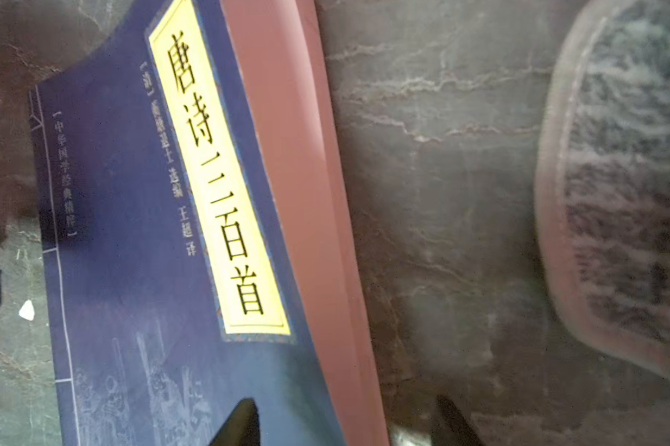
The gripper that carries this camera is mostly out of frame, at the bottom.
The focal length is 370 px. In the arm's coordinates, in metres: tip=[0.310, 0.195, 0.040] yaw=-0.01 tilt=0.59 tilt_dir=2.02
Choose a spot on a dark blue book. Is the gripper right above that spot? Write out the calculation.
Dark blue book: pixel (181, 332)
Going straight down, the gripper lands at: (354, 408)
Gap right in the image ~ -0.065 m
Gap up in the image ~ 0.014 m
Image right, in the arm's axes = (cos(yaw), sin(yaw)) = (cos(-0.01), sin(-0.01)) = (1.000, -0.010)
Image up, in the arm's axes = (-sin(yaw), cos(yaw)) = (0.010, 1.000)
Move = gap right * image right + gap up * image up = -0.065 * (1.000, -0.010) + 0.014 * (0.010, 1.000) = (-0.065, 0.015) m
New position = tip + move = (0.310, 0.195) + (-0.065, 0.015) = (0.245, 0.210) m
Distance to move = sqrt((-0.065)**2 + 0.015**2) = 0.067 m
Lined up (within 0.02 m)? 0.067 >= 0.02, so no
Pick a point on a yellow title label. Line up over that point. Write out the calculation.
Yellow title label: pixel (239, 259)
Going straight down, the gripper lands at: (354, 408)
Gap right in the image ~ -0.034 m
Gap up in the image ~ 0.040 m
Image right, in the arm's axes = (cos(yaw), sin(yaw)) = (cos(-0.01), sin(-0.01)) = (1.000, -0.010)
Image up, in the arm's axes = (-sin(yaw), cos(yaw)) = (0.010, 1.000)
Move = gap right * image right + gap up * image up = -0.034 * (1.000, -0.010) + 0.040 * (0.010, 1.000) = (-0.034, 0.040) m
New position = tip + move = (0.310, 0.195) + (-0.034, 0.040) = (0.276, 0.235) m
Distance to move = sqrt((-0.034)**2 + 0.040**2) = 0.052 m
Lined up before moving (within 0.02 m)? 0.052 >= 0.02, so no
